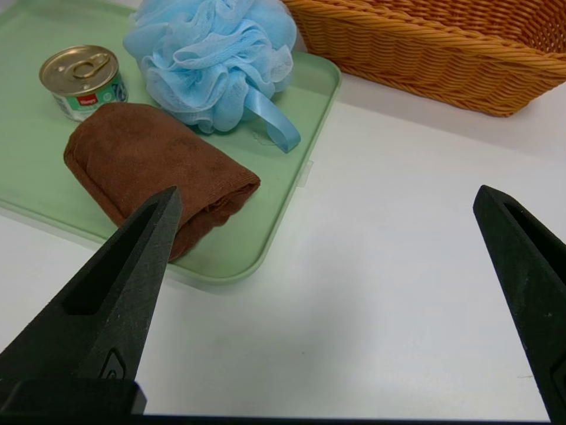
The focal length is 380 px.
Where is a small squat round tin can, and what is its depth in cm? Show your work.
Position in the image: (79, 74)
Opposite edges: (52, 94), (118, 65)
Span in pixels = sqrt((118 - 52)^2 + (94 - 65)^2) = 72 px
Physical span: about 5.9 cm
Depth = focal length * physical span / span in pixels = 380 * 5.9 / 72 = 31.1 cm
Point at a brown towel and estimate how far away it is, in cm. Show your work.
Position in the image: (137, 154)
Opposite edges: (79, 125), (221, 224)
Span in pixels = sqrt((221 - 79)^2 + (224 - 125)^2) = 173 px
Physical span: about 12.2 cm
Depth = focal length * physical span / span in pixels = 380 * 12.2 / 173 = 26.8 cm
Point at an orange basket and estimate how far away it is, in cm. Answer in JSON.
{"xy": [477, 54], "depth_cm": 30.8}
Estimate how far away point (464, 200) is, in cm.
32.3
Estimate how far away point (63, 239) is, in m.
0.286
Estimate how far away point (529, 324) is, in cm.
8.8
